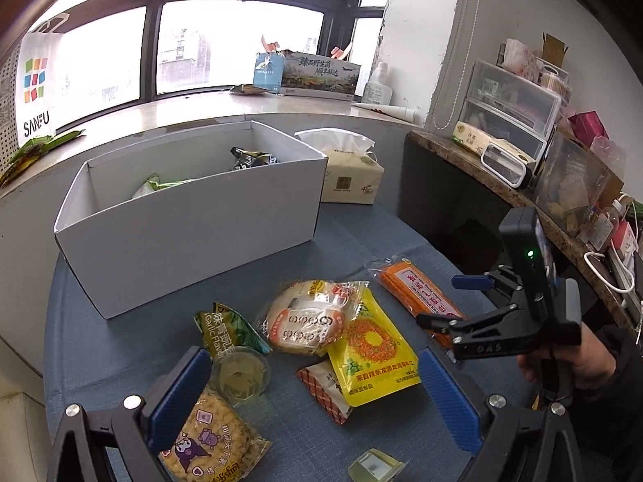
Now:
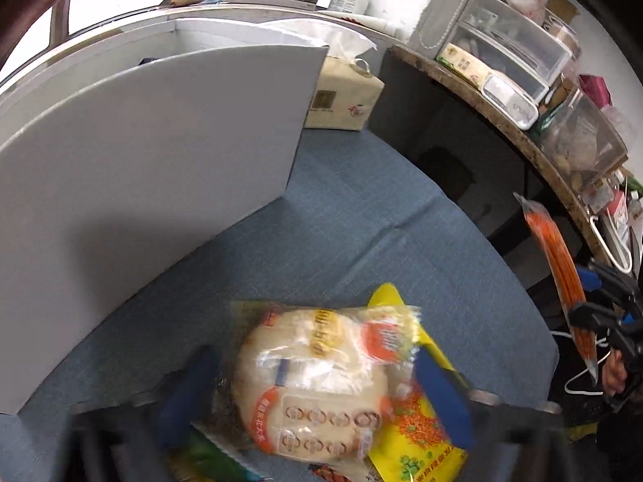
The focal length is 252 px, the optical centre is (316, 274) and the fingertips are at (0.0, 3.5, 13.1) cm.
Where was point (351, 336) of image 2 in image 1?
[328, 287]
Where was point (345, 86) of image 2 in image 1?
[357, 173]
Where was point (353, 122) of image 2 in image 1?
[366, 198]
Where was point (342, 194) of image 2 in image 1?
[349, 242]
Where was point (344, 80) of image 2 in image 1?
[356, 169]
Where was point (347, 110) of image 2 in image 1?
[360, 190]
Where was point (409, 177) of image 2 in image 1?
[402, 233]
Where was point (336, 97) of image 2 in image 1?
[352, 181]
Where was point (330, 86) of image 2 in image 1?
[347, 173]
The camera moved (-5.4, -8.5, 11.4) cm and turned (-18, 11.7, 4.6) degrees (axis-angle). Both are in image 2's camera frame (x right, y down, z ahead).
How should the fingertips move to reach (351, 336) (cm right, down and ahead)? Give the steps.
Same point in image 1: (328, 287)
Lens distortion: small
Corrected for the turn = (328, 287) rotated by (18, -11.7, -4.6) degrees = (273, 207)
Shift in y = 207 - 336 = -129 px
Pixels from centre = 207 - 274 = -67 px
Depth = (focal length * move down - pixels from centre * move ahead) / shift = (252 * (-8.5) - (-67) * 11.4) / (-129) = (-2142 - (-763.8)) / (-129) = -1378.2 / (-129) = 10.7 cm
Right of the camera = (x - centre x) * depth / focal length = (351 - 316) * 10.7 / 252 = 1.5 cm
Down from the camera = (y - centre y) * depth / focal length = (336 - 274) * 10.7 / 252 = 2.6 cm
From the fingertips = (right, down, depth) - fingertips = (1.5, 2.6, 10.7) - (0.0, 3.5, 13.1) = (1.5, -0.9, -2.4) cm
Between the fingers? maybe
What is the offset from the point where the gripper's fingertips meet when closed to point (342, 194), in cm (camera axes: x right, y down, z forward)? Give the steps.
Same point in image 1: (349, 242)
Lens distortion: small
Corrected for the turn = (349, 242) rotated by (18, -11.7, -4.6) degrees = (291, 155)
Shift in x = 291 - 342 = -51 px
Pixels from centre = 291 - 316 = -25 px
Depth = (focal length * move right - pixels from centre * move ahead) / shift = (252 * (-5.4) - (-25) * 11.4) / (-51) = (-1360.8 - (-285)) / (-51) = -1075.8 / (-51) = 21.1 cm
Right of the camera ≈ 2.2 cm
Down from the camera ≈ -7.0 cm
From the fingertips = (right, down, depth) - fingertips = (2.2, -7.0, 21.1) - (0.0, 3.5, 13.1) = (2.2, -10.5, 8.0) cm
Between the fingers? no
